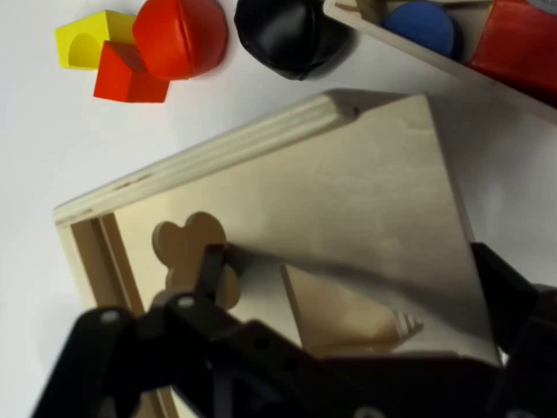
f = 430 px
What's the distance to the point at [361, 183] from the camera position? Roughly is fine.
14 cm.

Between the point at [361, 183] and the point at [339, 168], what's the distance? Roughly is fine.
1 cm.

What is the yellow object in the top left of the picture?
It is a yellow toy block with a curved notch in it.

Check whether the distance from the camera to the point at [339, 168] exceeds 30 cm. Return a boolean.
False

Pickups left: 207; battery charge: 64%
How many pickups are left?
There are 207 pickups left.

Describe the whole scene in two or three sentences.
A black gripper is at the bottom of the view, next to a pale wooden box or tray with a cutout in it. Around it on a white surface are a yellow block, a red block, and rounded red and black objects. Part of another wooden container, holding blue and red items, shows at the top right.

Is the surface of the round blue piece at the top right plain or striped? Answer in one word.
Plain

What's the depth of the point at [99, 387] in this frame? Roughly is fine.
8 cm.

